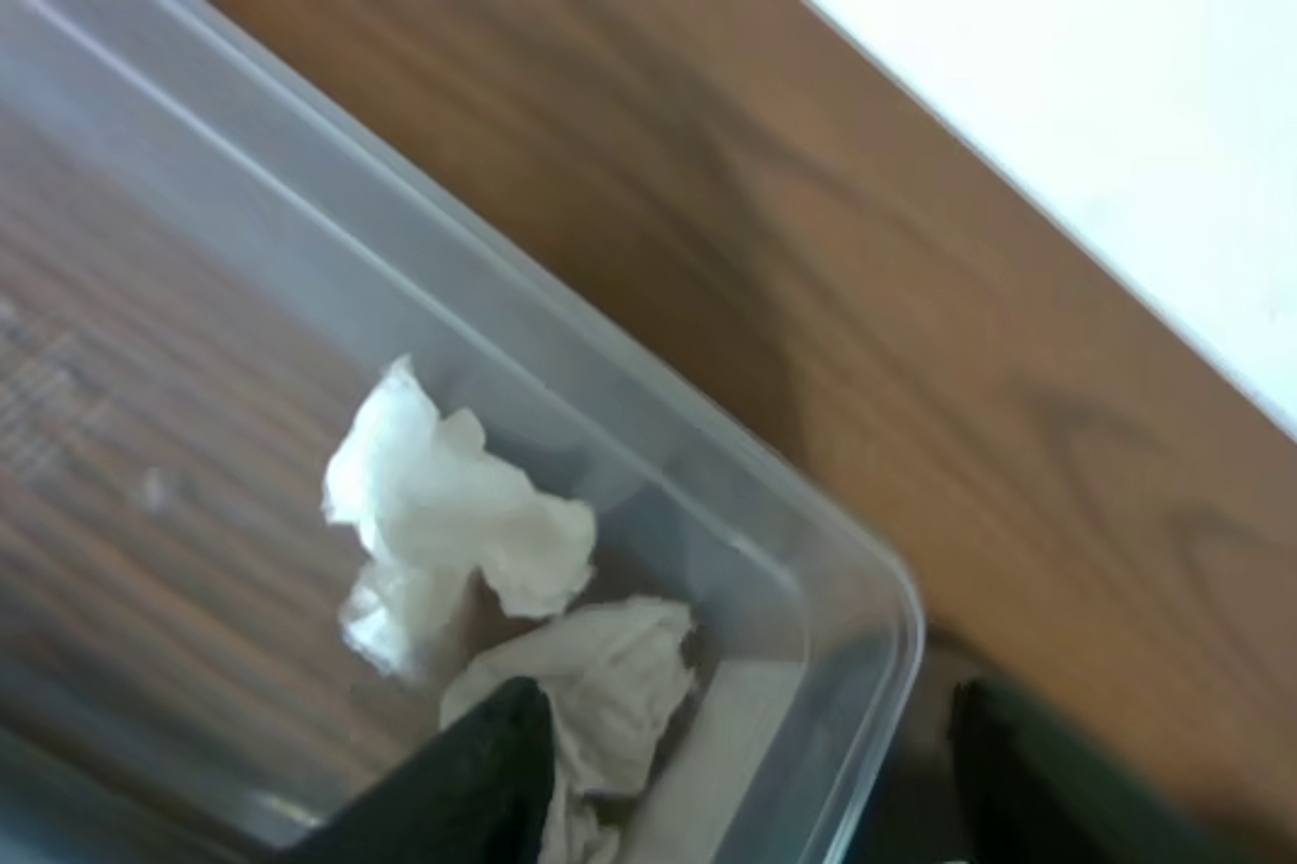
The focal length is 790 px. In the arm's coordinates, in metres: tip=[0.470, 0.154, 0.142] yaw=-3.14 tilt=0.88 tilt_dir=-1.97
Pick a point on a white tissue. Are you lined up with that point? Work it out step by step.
White tissue: at (629, 653)
Where the gripper would land if lowered vertically: (514, 712)
Offset right in the picture ≈ 0.023 m
Offset up in the picture ≈ 0.015 m
Picture right, in the arm's axes = (cos(yaw), sin(yaw)) = (cos(-3.14), sin(-3.14)) = (-1.000, -0.002)
Picture up, in the arm's axes = (-sin(yaw), cos(yaw)) = (0.002, -1.000)
Move = offset right · picture right + offset up · picture up = 0.023 · (-1.000, -0.002) + 0.015 · (0.002, -1.000) = (-0.023, -0.015) m
Goal = tip + move = (0.470, 0.154) + (-0.023, -0.015) = (0.447, 0.139) m
Length of the move = √((-0.023)² + (-0.015)²) = 0.027 m
Lined up (within 0.02 m)? 0.027 ≥ 0.02, so no
